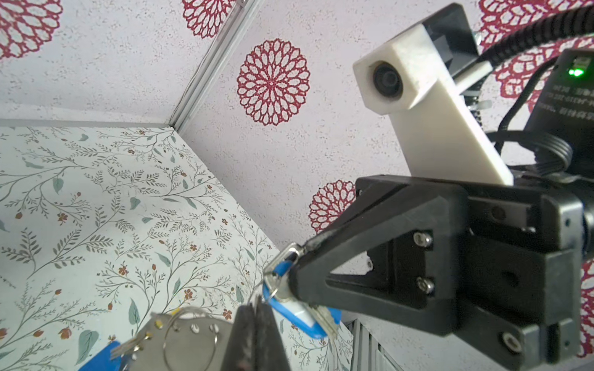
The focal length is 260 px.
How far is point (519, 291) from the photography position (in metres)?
0.123

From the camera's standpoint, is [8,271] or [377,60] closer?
[377,60]

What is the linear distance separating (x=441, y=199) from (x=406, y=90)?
0.050 metres

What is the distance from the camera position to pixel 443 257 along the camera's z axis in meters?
0.134

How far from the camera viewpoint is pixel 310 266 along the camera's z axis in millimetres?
124

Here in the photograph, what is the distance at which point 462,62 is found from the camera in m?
0.136

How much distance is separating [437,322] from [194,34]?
691mm

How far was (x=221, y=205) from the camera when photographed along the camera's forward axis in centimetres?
61.7

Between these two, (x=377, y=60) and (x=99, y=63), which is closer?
(x=377, y=60)

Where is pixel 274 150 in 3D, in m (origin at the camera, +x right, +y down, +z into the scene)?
(-0.070, -0.093, 0.708)

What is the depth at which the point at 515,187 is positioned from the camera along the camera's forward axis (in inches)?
5.17

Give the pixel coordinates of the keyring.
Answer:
[182,358]

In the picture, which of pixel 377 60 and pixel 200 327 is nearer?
pixel 200 327

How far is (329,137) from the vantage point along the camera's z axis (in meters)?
0.666

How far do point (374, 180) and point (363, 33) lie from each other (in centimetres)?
54.0

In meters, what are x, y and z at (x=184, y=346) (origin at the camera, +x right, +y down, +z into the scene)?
(-0.047, 0.062, 0.103)

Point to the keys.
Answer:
(295, 312)

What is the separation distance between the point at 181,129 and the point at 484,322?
80.3 cm

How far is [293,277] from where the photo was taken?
12.3cm
